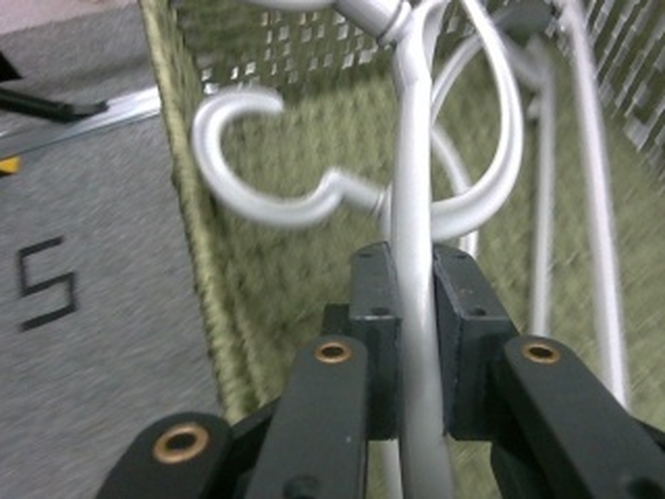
pixel 150,38 depth (from camera)	17.0cm
pixel 86,394–pixel 67,40 distance	108.2cm
measured depth of pixel 86,394	92.5cm
